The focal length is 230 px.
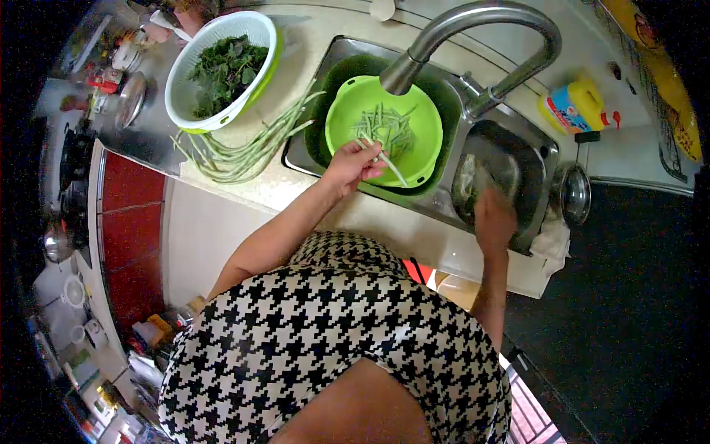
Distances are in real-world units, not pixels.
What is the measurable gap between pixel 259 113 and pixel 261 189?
0.643 ft

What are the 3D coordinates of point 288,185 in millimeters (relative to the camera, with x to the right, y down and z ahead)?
(-169, -92, 495)

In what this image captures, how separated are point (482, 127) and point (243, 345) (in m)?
0.699

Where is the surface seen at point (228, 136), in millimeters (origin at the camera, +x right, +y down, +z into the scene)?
(-338, -225, 466)

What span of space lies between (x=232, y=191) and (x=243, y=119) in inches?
7.20

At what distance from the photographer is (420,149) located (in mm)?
655

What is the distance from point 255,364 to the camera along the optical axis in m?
0.150

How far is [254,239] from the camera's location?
0.329 meters

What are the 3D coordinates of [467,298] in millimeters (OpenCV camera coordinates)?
(294, 204, 564)

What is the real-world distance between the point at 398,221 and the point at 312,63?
443mm

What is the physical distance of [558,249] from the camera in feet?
1.653

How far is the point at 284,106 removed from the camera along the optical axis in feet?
1.499

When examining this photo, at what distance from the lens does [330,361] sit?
17.1 cm

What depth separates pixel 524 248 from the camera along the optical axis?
541mm

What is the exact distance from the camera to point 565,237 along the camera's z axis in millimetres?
490

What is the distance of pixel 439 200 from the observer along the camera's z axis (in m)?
0.544
